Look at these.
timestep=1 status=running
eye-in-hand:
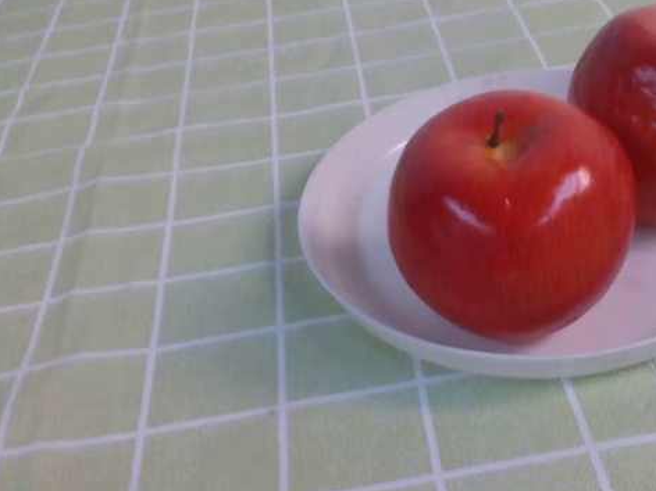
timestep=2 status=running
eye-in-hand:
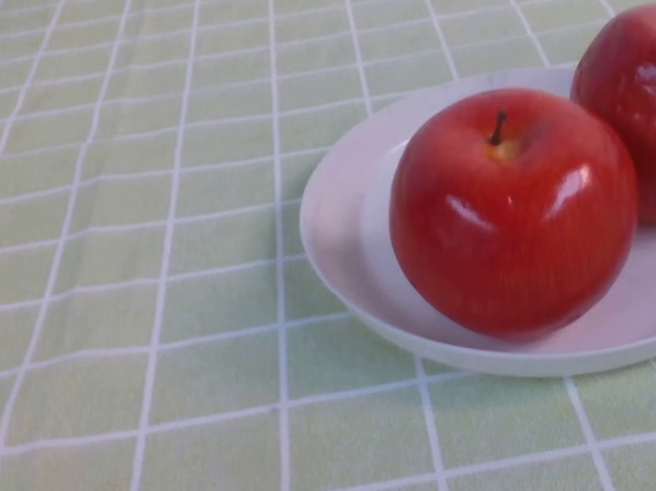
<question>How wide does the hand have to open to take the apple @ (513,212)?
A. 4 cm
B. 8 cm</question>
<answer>B.</answer>
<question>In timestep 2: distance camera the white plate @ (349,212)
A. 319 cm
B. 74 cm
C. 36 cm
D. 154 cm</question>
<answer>C.</answer>
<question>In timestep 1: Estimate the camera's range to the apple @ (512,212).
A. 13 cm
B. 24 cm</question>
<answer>B.</answer>
